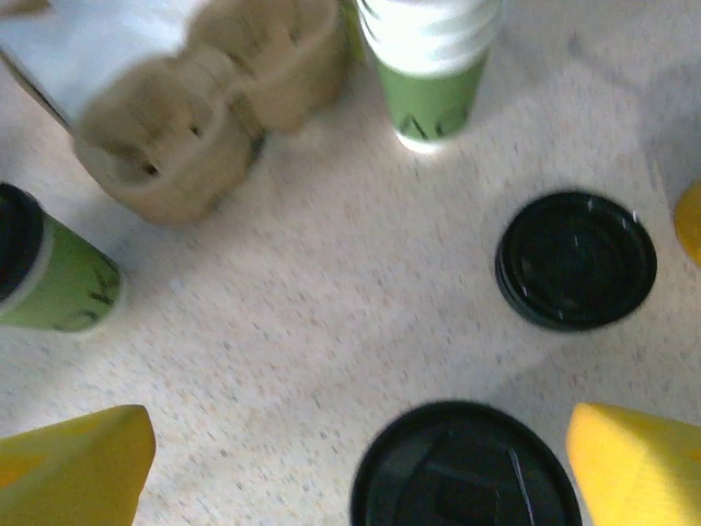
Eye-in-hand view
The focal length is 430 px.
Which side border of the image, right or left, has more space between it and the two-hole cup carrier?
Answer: Right
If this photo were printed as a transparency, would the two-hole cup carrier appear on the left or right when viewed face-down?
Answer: Right
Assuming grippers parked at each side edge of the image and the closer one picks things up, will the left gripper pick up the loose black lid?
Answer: No
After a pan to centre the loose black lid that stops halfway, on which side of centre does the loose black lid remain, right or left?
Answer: Right
